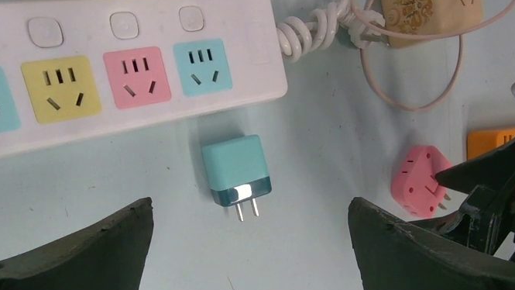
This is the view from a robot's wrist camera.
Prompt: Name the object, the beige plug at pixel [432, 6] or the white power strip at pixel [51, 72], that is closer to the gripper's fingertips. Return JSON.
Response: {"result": "white power strip"}

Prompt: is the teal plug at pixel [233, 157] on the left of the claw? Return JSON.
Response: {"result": true}

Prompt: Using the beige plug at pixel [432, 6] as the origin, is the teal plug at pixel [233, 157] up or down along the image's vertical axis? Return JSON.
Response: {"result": "down"}

